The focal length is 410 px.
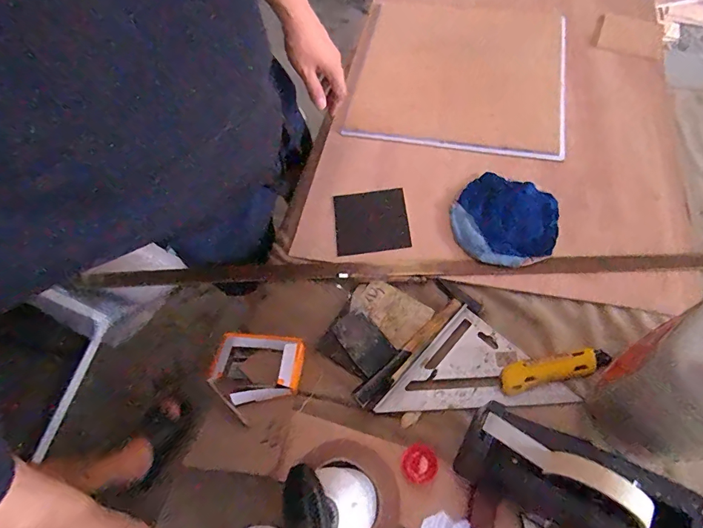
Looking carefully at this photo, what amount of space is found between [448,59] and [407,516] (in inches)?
30.64

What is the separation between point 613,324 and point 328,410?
39.0 centimetres

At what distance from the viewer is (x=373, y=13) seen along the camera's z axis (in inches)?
34.27

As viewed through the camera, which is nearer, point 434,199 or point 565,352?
point 565,352

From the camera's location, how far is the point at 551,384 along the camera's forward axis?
1.607 feet

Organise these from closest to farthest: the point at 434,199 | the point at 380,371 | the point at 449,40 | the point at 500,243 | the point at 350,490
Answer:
the point at 350,490, the point at 380,371, the point at 500,243, the point at 434,199, the point at 449,40

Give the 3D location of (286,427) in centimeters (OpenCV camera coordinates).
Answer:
(-7.5, 19.4, 49.9)

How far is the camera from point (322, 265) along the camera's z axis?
60.8 centimetres

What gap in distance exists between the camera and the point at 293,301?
587 millimetres

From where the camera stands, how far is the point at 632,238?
0.57 m

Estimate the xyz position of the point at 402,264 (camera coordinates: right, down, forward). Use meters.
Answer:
(0.076, 0.001, 0.591)

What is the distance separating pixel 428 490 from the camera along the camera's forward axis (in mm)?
450

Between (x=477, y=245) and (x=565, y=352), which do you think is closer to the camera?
(x=565, y=352)

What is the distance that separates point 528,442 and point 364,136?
0.54m

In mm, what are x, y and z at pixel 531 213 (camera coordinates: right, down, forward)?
(272, -76, 594)

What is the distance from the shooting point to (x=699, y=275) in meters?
0.53

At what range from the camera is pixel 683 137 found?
25.37 inches

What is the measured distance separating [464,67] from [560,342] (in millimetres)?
563

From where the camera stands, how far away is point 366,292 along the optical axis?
57.5cm

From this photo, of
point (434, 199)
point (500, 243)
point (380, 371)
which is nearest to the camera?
point (380, 371)

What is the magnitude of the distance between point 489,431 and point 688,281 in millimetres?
382

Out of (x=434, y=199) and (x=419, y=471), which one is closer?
(x=419, y=471)

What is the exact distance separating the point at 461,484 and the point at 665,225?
18.98 inches
